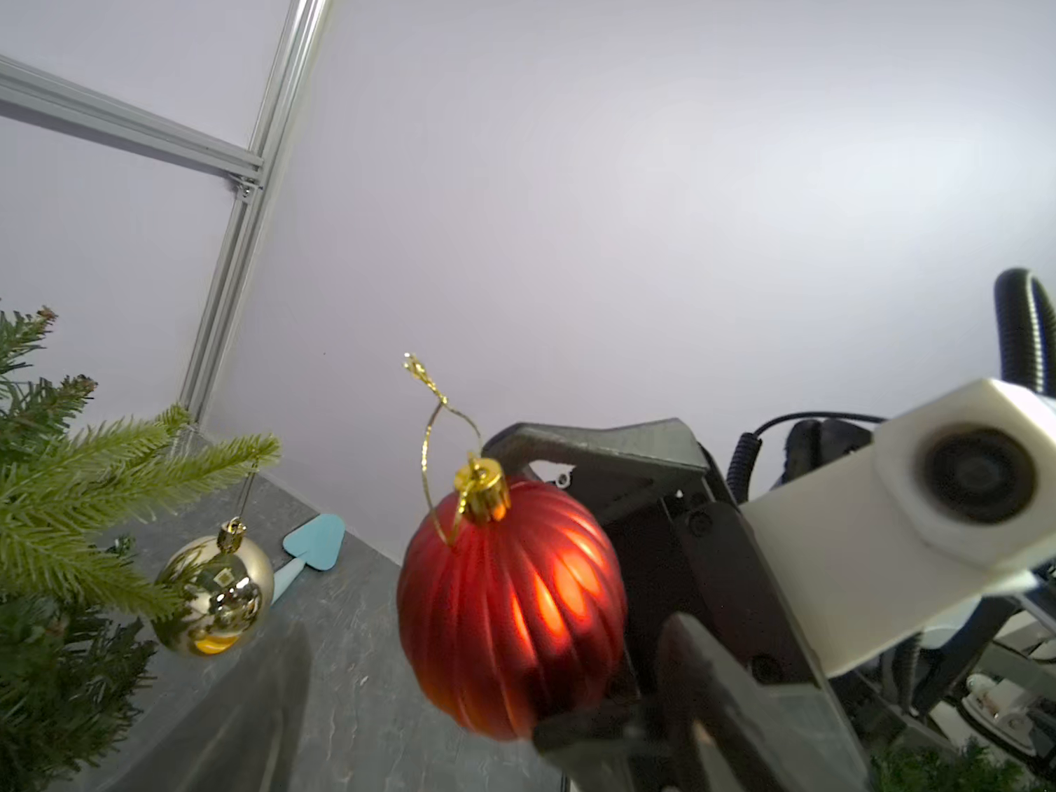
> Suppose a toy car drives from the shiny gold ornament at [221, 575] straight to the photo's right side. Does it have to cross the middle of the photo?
yes
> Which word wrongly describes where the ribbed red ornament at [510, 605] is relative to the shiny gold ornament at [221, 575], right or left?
left
